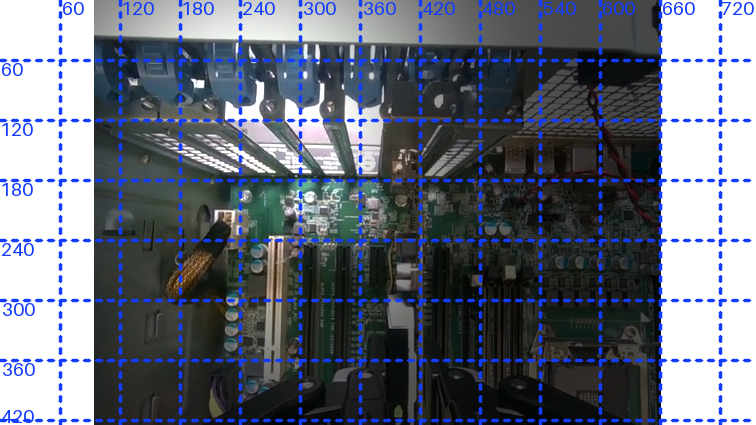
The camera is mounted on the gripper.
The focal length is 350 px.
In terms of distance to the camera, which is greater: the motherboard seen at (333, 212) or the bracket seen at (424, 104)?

motherboard

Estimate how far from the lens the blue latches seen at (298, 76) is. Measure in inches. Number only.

4.0

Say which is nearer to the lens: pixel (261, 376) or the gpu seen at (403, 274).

gpu seen at (403, 274)

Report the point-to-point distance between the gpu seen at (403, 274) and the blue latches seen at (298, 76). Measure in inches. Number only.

3.5

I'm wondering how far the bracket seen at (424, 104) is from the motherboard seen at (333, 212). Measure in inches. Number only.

4.9

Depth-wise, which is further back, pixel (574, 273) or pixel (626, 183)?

pixel (574, 273)

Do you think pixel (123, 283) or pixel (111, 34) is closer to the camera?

pixel (111, 34)

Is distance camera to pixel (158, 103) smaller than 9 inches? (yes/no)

yes

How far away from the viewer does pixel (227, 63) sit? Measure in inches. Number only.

4.0

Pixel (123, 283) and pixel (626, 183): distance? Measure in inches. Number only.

7.7

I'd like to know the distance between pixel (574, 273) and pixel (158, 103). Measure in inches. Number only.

9.5

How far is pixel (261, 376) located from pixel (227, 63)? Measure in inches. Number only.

7.3

